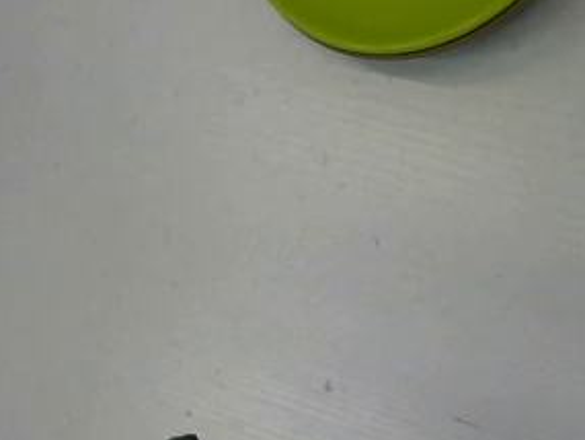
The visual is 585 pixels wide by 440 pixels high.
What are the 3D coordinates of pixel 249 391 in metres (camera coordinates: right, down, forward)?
(-0.019, 0.075, 0.355)

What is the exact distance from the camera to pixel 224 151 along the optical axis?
0.369m

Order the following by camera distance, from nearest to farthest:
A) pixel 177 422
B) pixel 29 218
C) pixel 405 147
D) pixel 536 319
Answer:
pixel 536 319, pixel 405 147, pixel 177 422, pixel 29 218

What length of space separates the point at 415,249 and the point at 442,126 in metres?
0.049

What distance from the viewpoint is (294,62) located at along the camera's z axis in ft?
1.164

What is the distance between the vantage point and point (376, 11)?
0.318 meters

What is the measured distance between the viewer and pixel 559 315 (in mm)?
290

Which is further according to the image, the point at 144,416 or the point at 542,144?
the point at 144,416

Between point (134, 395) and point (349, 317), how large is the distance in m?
0.118

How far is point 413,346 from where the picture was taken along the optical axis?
31.8cm

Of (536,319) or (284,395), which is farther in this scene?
(284,395)

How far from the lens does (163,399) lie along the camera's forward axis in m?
0.377

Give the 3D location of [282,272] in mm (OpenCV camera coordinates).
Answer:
(-4, 23, 351)

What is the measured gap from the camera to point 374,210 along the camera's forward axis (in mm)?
331

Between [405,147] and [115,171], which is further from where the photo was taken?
[115,171]

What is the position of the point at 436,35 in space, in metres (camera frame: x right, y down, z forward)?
(0.052, -0.065, 0.294)

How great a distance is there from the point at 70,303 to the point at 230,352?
0.092 metres

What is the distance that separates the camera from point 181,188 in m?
0.380

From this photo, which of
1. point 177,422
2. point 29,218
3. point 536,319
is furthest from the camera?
point 29,218

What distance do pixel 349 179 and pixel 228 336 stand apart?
0.088m

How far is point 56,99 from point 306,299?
164mm

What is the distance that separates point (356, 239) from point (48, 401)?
0.600ft

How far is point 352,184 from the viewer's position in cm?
33.7
